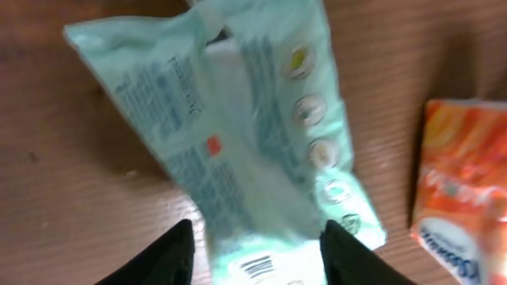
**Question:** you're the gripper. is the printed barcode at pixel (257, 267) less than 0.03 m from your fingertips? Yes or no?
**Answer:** Yes.

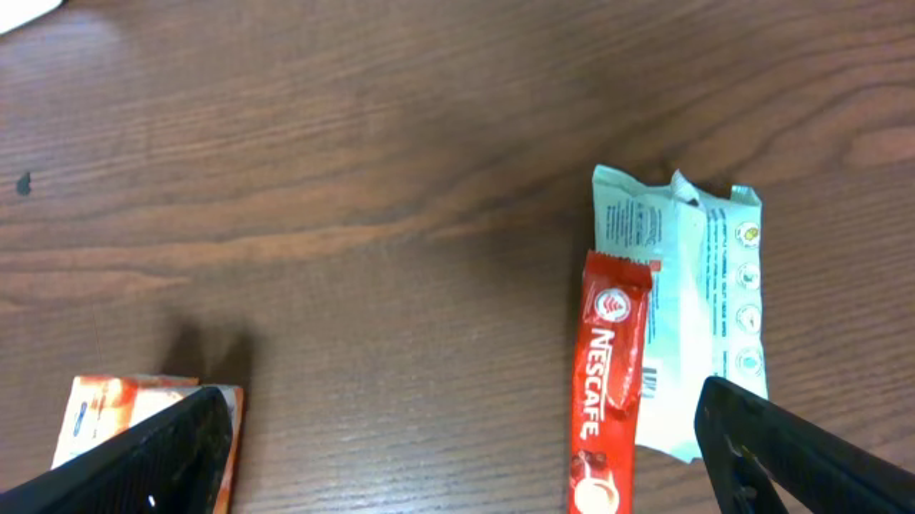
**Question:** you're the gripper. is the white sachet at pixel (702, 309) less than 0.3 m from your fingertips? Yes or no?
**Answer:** Yes.

